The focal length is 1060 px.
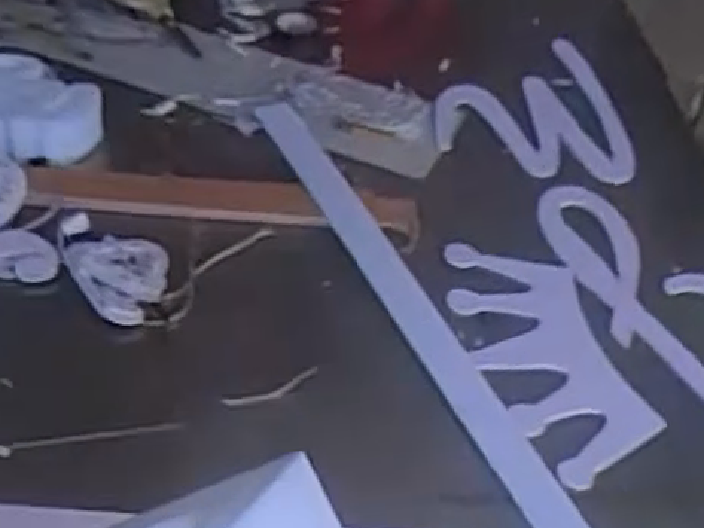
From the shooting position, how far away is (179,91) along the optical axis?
1184mm

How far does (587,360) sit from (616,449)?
0.099 m

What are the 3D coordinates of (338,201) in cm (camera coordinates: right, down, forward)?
(-1.3, -5.9, 105.9)

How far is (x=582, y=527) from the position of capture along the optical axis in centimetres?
78.9

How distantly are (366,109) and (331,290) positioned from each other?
0.276 metres

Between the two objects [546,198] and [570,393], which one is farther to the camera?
[546,198]

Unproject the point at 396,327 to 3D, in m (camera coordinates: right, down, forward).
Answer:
(0.039, 0.057, 0.915)

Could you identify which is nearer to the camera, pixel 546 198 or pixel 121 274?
pixel 121 274

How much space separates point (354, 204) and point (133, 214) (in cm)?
21.5

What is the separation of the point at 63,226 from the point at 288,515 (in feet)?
2.474

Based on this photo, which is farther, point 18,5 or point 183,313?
point 18,5

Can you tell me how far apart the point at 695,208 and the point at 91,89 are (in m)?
0.644

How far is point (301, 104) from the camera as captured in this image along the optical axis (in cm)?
116.3

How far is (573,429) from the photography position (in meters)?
0.855

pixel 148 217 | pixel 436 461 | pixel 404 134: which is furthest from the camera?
pixel 404 134

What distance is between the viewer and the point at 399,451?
816mm

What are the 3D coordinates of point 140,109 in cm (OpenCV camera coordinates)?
(-22.8, -16.4, 116.8)

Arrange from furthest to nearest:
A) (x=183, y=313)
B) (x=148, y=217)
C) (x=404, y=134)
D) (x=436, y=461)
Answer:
(x=404, y=134)
(x=148, y=217)
(x=183, y=313)
(x=436, y=461)

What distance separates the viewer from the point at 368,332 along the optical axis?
91.7 centimetres

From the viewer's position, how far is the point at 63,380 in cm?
85.2

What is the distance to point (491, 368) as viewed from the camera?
0.898 metres

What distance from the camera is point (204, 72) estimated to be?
47.78 inches

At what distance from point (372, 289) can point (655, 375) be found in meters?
0.256
